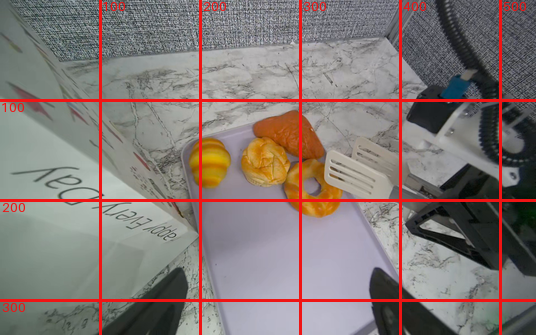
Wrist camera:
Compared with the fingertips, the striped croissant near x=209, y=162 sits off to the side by 10.5 centimetres to the left.
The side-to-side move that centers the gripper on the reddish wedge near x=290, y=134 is 3.0 centimetres to the right.
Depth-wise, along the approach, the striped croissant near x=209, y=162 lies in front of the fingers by 22.0 centimetres.
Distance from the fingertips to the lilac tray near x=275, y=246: 21.6 centimetres.
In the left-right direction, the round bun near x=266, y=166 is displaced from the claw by 1.4 centimetres to the left.
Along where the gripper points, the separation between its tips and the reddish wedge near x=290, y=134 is 28.1 centimetres.
